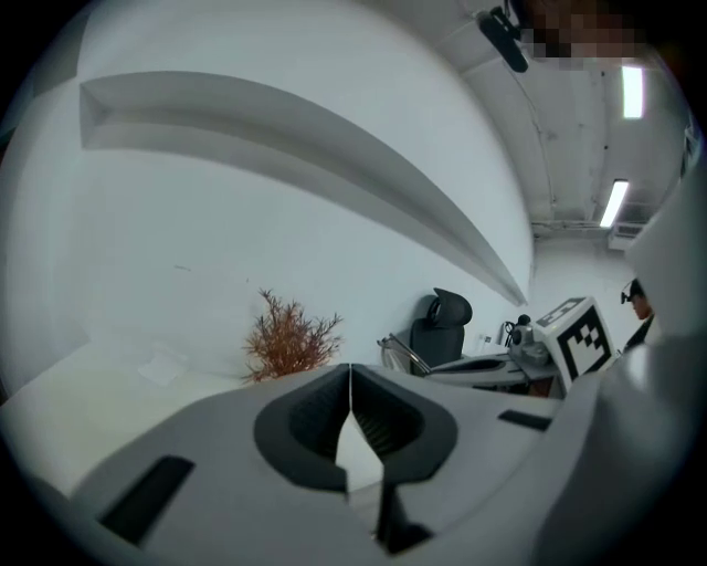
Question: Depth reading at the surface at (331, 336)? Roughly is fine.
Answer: 21 inches

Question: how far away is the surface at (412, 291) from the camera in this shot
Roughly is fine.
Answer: 27 inches

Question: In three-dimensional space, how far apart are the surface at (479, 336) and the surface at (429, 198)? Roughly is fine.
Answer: 53 inches

